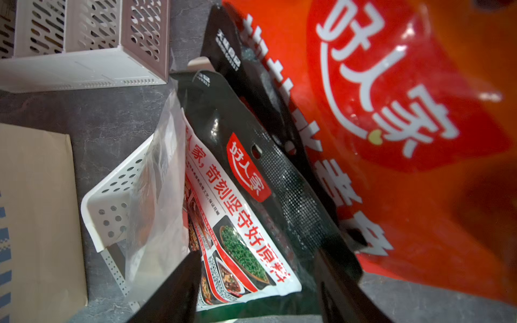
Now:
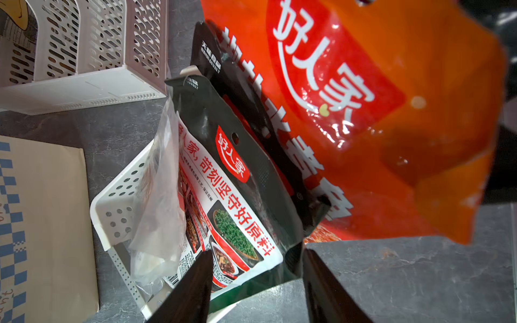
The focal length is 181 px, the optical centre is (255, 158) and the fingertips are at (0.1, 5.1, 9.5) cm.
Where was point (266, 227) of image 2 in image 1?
[281, 251]
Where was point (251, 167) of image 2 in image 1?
[272, 186]
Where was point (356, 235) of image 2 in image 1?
[388, 274]
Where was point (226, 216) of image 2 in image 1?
[234, 233]
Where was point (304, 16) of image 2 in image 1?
[369, 14]
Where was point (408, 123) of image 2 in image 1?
[505, 175]
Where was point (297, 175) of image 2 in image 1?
[326, 202]
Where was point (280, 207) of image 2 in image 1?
[301, 234]
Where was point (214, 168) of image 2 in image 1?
[223, 178]
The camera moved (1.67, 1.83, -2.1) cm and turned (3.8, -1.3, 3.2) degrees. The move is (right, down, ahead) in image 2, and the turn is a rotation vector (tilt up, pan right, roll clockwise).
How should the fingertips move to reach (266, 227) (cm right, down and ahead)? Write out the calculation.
Match in image 1: (281, 251)
Lens distortion: small
With the camera's turn undone = (281, 251) rotated by (-3.8, 1.3, -3.2) degrees = (292, 265)
Parallax in y = 265 - 227 = 38 px
Pixels from centre = 265 - 158 = 107 px
Depth = (focal length × move down - pixels from centre × move ahead) / parallax = (181 × 1.83 - 107 × (-2.1)) / 38 = (331.23 - (-224.7)) / 38 = 555.93 / 38 = 14.6 cm
Right of the camera ≈ 0.9 cm
Down from the camera ≈ 5.2 cm
Offset = (right, down, depth) - fingertips = (0.9, 5.2, 14.6) - (0.1, 5.1, 9.5) = (0.8, 0.1, 5.1) cm
Between the fingers? no
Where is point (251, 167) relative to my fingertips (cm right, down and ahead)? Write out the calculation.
Match in image 1: (272, 186)
Lens distortion: small
With the camera's turn undone = (272, 186) rotated by (-3.8, 1.3, -3.2) degrees = (278, 197)
Parallax in y = 197 - 167 = 30 px
Pixels from centre = 197 - 158 = 39 px
Depth = (focal length × move down - pixels from centre × move ahead) / parallax = (181 × 1.83 - 39 × (-2.1)) / 30 = (331.23 - (-81.9)) / 30 = 413.13 / 30 = 13.8 cm
Right of the camera = (x - centre x) × depth / focal length = (251 - 255) × 13.8 / 181 = -0.3 cm
Down from the camera = (y - centre y) × depth / focal length = (167 - 158) × 13.8 / 181 = 0.7 cm
Offset = (right, down, depth) - fingertips = (-0.3, 0.7, 13.8) - (0.1, 5.1, 9.5) = (-0.4, -4.4, 4.3) cm
Between the fingers? no
